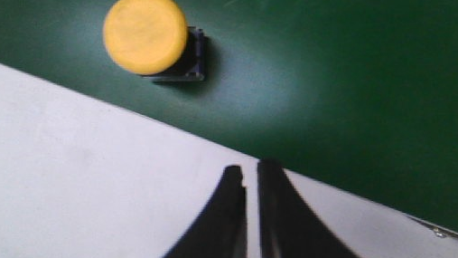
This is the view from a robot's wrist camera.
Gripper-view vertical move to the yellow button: up
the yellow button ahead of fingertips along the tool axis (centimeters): 8.3
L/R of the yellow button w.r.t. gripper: left
